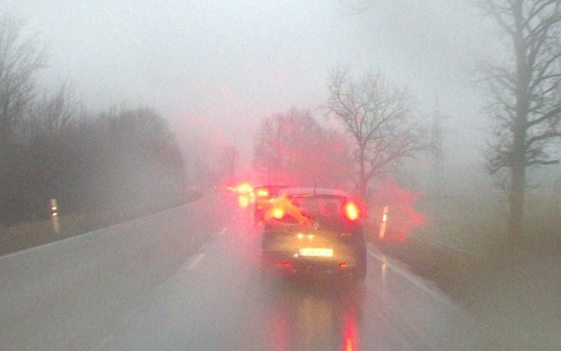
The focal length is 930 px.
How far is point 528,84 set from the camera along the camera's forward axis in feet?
88.2

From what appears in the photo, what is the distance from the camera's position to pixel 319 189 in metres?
13.9

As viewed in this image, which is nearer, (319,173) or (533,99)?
(319,173)

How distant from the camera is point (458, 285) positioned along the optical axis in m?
14.9

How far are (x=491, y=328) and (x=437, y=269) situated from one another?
6965 mm

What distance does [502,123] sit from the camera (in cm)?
2741

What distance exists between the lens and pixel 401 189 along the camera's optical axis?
26.6m

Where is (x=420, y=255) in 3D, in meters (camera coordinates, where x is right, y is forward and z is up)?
(2.96, 19.65, -1.62)

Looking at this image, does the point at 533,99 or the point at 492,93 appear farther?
the point at 492,93

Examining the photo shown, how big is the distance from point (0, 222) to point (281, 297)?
22.5m

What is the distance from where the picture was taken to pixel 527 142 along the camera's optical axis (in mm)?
26691

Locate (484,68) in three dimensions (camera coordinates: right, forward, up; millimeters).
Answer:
(6016, 27398, 3000)

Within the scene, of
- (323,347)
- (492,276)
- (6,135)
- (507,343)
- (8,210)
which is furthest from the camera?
(6,135)

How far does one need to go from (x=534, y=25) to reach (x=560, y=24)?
0.71m

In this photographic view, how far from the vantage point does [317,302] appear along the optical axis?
13677 millimetres

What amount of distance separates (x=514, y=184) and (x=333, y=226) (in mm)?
14350

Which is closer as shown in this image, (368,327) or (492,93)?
(368,327)

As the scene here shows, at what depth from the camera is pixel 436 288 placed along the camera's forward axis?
44.7ft

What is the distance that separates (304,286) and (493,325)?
382cm

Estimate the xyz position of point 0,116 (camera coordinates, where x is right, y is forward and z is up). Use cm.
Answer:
(-2124, 7118, 426)

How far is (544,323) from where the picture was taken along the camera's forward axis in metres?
9.99

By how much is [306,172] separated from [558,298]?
4.14m

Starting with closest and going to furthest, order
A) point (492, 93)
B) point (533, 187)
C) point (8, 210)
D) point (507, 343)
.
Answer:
point (507, 343) < point (533, 187) < point (492, 93) < point (8, 210)
